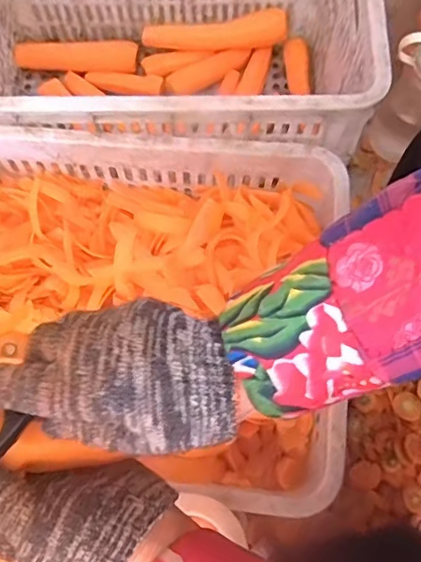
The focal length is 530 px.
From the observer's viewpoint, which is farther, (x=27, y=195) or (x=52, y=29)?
(x=52, y=29)

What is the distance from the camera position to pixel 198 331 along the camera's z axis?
284mm

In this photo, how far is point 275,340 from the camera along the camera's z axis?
0.857ft

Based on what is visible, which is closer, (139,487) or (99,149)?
(139,487)

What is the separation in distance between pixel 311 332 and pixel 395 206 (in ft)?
0.24

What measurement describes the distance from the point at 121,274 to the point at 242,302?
280 mm

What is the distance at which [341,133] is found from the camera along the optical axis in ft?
1.91

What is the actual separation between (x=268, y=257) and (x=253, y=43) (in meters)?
0.47

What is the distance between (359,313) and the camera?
0.25 metres

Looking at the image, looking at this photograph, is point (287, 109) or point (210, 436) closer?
point (210, 436)

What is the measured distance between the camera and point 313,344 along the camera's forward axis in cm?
25.8

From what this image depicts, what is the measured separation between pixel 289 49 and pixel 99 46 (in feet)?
0.98

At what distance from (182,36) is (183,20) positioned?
0.02 meters

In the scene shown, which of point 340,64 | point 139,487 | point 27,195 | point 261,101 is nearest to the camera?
point 139,487

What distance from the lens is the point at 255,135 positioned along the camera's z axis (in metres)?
0.60

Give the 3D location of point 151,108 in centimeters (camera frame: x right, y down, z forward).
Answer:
(-5.9, -17.1, 53.4)

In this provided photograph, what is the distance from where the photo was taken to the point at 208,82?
863 millimetres

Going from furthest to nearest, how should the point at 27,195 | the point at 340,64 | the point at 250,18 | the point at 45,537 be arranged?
the point at 250,18 > the point at 340,64 > the point at 27,195 > the point at 45,537

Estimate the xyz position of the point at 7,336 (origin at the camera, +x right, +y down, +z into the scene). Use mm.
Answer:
(-200, 56, 514)

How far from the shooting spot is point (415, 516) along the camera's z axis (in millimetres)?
658

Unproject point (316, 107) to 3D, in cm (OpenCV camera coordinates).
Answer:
(10.3, -16.8, 52.7)

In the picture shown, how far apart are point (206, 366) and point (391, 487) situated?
0.52 metres

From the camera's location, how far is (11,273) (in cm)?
56.2
